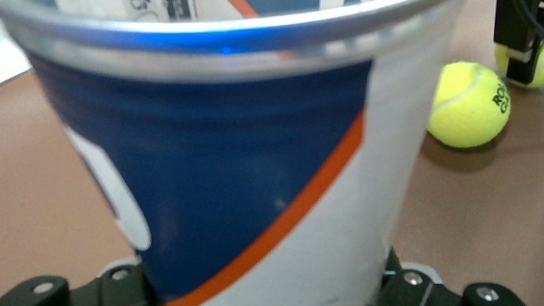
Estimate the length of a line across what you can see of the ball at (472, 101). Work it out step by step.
Physical span: about 6.6 cm
Edges: (463, 147), (480, 64)
Span in the image = sqrt((480 - 463)^2 + (147 - 64)^2) = 85 px
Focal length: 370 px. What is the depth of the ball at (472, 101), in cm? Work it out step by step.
Distance = focal length * physical span / span in the image = 370 * 6.6 / 85 = 28.7 cm
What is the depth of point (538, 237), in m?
0.251
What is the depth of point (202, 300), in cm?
8.9
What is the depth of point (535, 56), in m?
0.318
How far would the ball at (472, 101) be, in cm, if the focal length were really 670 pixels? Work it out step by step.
Distance = focal length * physical span / span in the image = 670 * 6.6 / 85 = 52.0 cm
